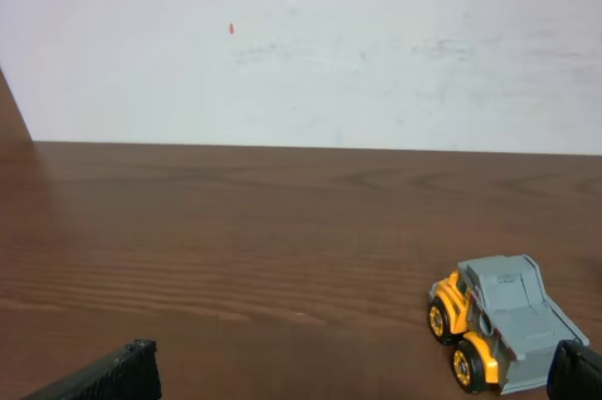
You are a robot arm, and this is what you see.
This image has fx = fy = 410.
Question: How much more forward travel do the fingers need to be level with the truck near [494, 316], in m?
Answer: The truck near [494, 316] lies ahead of the gripper tips, along the gripper axis, by 0.126 meters.

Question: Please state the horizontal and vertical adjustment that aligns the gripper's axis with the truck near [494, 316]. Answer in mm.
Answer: The alignment correction needed for the truck near [494, 316] in the tool frame is 89 millimeters to the right and 90 millimeters down.

